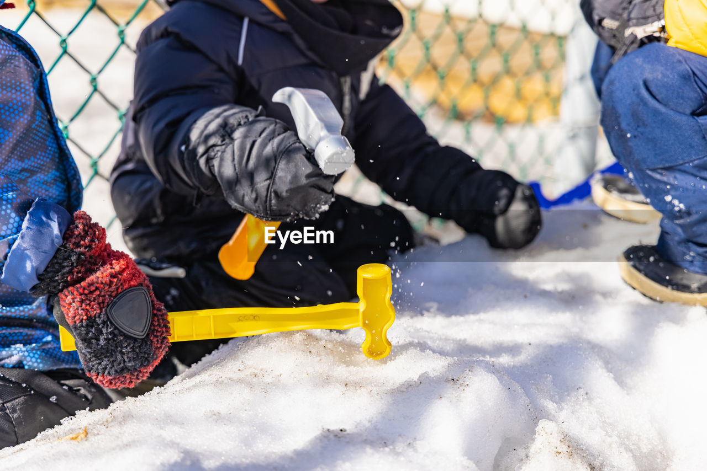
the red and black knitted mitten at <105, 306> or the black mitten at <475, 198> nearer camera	The red and black knitted mitten.
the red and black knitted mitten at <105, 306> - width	0.1 m.
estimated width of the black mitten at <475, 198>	0.1 m.
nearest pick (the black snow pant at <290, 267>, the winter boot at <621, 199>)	The black snow pant.
